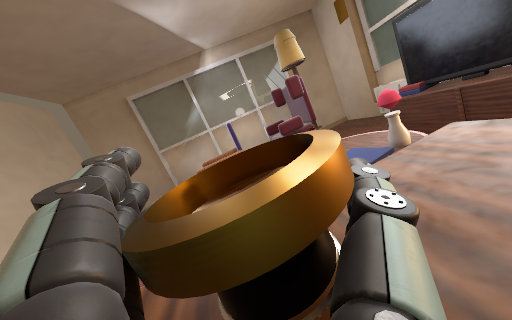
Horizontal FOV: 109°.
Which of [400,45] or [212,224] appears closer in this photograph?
[212,224]

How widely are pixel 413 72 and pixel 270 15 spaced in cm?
289.2

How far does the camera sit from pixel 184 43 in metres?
3.297

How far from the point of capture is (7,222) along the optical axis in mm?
2157

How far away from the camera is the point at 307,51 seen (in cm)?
426.7

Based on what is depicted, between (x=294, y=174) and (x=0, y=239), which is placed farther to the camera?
(x=0, y=239)

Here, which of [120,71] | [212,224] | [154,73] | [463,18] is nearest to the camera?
[212,224]

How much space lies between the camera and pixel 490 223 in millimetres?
133

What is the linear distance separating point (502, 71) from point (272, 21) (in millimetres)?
3702

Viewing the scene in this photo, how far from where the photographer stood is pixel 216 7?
9.029 feet

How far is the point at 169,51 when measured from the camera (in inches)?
131.29

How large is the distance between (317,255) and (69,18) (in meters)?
3.112

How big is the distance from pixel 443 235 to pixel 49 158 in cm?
456.9

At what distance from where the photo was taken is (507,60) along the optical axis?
1.424 m

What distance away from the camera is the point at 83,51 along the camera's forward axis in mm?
2451

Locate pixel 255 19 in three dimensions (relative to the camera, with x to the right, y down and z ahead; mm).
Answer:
(-10, -2717, 3559)

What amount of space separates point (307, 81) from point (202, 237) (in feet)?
15.912

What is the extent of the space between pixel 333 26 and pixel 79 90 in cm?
502.3

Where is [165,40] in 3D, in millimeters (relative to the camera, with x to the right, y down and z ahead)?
(-1465, -1935, 2980)

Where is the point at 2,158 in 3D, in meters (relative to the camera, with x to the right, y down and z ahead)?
(-3.308, -0.020, 2.402)

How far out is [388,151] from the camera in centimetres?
104.3

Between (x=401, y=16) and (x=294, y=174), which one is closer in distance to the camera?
(x=294, y=174)

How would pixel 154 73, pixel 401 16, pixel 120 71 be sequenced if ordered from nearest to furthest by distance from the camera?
1. pixel 401 16
2. pixel 120 71
3. pixel 154 73
